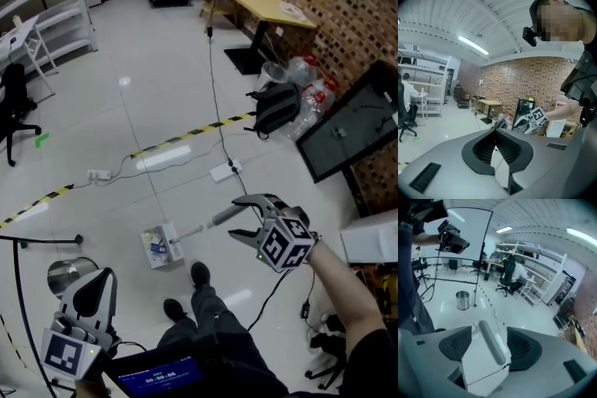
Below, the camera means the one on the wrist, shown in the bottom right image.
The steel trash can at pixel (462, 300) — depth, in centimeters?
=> 91.4 cm
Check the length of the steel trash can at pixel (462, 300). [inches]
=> 14.1 in
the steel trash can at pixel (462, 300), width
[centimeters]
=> 21.4 cm
